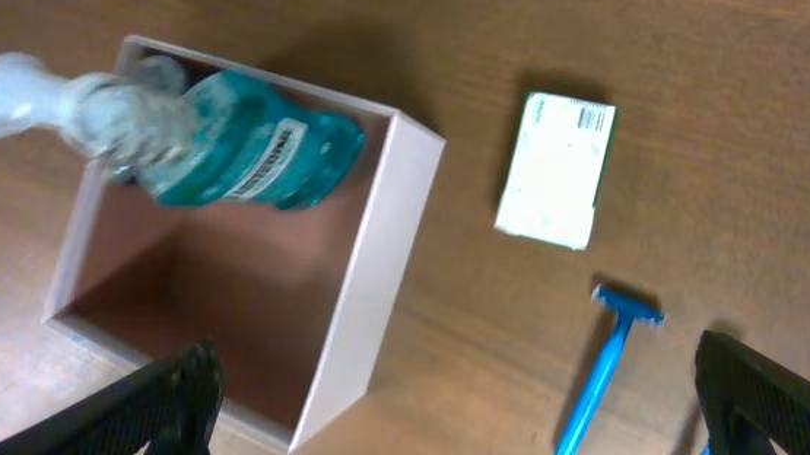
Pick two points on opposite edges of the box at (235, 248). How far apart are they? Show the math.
Physical span ≈ 21.1 cm
Edge pixels: (77, 199), (394, 298)
Span in the image = √((394 - 77)² + (298 - 199)²) = 332 px
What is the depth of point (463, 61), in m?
0.33
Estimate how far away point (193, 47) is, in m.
0.40
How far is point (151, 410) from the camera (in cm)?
7.3
